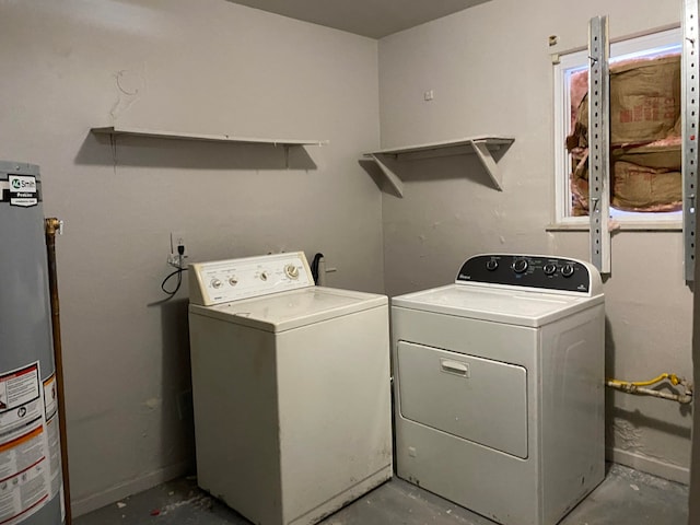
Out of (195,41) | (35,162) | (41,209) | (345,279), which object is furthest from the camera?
(345,279)

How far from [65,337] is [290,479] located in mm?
1082

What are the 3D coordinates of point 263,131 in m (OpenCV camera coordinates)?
(-0.45, -0.68, 2.81)

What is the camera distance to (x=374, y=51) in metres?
3.35

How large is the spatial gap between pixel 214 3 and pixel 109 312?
5.00ft

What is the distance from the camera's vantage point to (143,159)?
2408 mm

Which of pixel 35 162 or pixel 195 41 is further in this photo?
pixel 195 41

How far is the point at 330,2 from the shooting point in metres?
2.71

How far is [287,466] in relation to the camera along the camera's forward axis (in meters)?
2.05

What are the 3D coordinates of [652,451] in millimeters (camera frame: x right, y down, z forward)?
(1351, 843, 2426)

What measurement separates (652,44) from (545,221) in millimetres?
866

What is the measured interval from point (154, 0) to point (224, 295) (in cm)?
134

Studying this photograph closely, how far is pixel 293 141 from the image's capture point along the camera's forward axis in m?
2.76

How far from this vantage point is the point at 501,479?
6.90 ft

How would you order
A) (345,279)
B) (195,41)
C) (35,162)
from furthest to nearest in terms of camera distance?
1. (345,279)
2. (195,41)
3. (35,162)

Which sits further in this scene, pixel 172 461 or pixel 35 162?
pixel 172 461

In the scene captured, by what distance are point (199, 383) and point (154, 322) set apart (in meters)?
0.36

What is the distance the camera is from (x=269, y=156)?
286 centimetres

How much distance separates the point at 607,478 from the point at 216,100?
8.27ft

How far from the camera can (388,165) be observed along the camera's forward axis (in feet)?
10.9

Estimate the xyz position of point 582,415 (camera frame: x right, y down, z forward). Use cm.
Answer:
(96, 63, 224)

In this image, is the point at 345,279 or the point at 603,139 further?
the point at 345,279

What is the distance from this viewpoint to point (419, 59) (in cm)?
313
